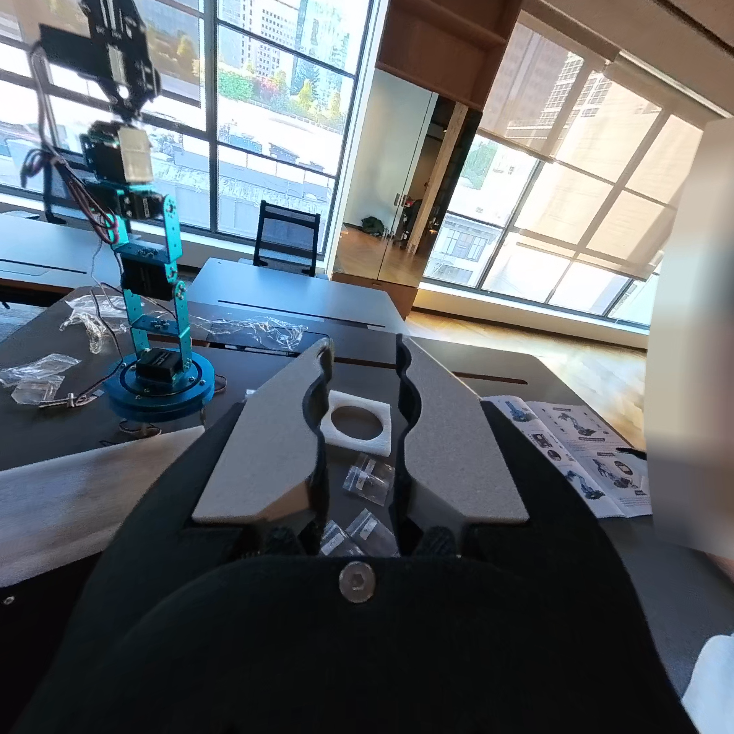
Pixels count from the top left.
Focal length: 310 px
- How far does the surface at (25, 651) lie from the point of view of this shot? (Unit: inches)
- 9.0 in from the camera.
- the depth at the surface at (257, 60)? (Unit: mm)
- Estimated at 2577 mm.
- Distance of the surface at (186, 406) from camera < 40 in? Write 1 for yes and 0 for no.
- 1
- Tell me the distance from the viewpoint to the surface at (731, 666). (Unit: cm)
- Estimated at 36.4 cm.
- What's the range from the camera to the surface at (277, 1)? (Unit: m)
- Estimated at 2.400 m.
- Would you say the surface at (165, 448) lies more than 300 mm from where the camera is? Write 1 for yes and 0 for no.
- 1
